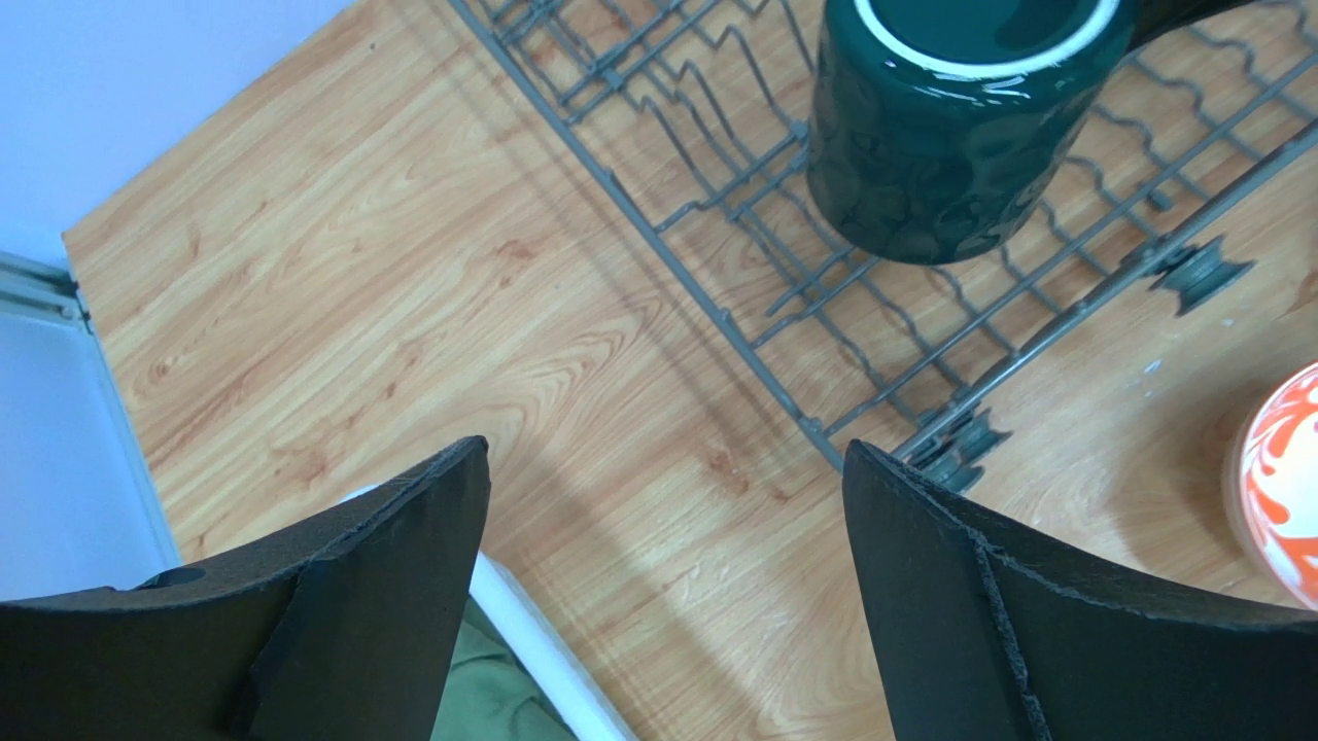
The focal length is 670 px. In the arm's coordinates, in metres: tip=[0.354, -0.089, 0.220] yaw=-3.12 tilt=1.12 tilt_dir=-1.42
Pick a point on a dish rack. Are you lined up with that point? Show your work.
Dish rack: at (880, 343)
Going straight down, the gripper lands at: (768, 502)
Error right in the image ~ 0.060 m
Error up in the image ~ 0.081 m
Image right, in the arm's axes = (cos(yaw), sin(yaw)) = (cos(-3.12), sin(-3.12)) = (-1.000, -0.022)
Image up, in the arm's axes = (-sin(yaw), cos(yaw)) = (0.022, -1.000)
Move = error right * image right + error up * image up = 0.060 * (-1.000, -0.022) + 0.081 * (0.022, -1.000) = (-0.058, -0.082) m
Target = tip + move = (0.354, -0.089) + (-0.058, -0.082) = (0.296, -0.171) m
Distance to move = sqrt((-0.058)**2 + (-0.082)**2) = 0.100 m
Lined up (within 0.02 m)? 0.100 >= 0.02, so no
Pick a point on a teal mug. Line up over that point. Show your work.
Teal mug: at (959, 83)
Going straight down, the gripper lands at: (768, 502)
Error right in the image ~ 0.072 m
Error up in the image ~ 0.098 m
Image right, in the arm's axes = (cos(yaw), sin(yaw)) = (cos(-3.12), sin(-3.12)) = (-1.000, -0.022)
Image up, in the arm's axes = (-sin(yaw), cos(yaw)) = (0.022, -1.000)
Move = error right * image right + error up * image up = 0.072 * (-1.000, -0.022) + 0.098 * (0.022, -1.000) = (-0.070, -0.100) m
Target = tip + move = (0.354, -0.089) + (-0.070, -0.100) = (0.284, -0.189) m
Distance to move = sqrt((-0.070)**2 + (-0.100)**2) = 0.122 m
Lined up before the move (within 0.02 m)? 0.122 >= 0.02, so no
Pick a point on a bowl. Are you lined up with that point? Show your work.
Bowl: at (1270, 474)
Going straight down, the gripper lands at: (768, 502)
Error right in the image ~ 0.215 m
Error up in the image ~ 0.011 m
Image right, in the arm's axes = (cos(yaw), sin(yaw)) = (cos(-3.12), sin(-3.12)) = (-1.000, -0.022)
Image up, in the arm's axes = (-sin(yaw), cos(yaw)) = (0.022, -1.000)
Move = error right * image right + error up * image up = 0.215 * (-1.000, -0.022) + 0.011 * (0.022, -1.000) = (-0.215, -0.016) m
Target = tip + move = (0.354, -0.089) + (-0.215, -0.016) = (0.139, -0.105) m
Distance to move = sqrt((-0.215)**2 + (-0.016)**2) = 0.216 m
Lined up (within 0.02 m)? 0.216 >= 0.02, so no
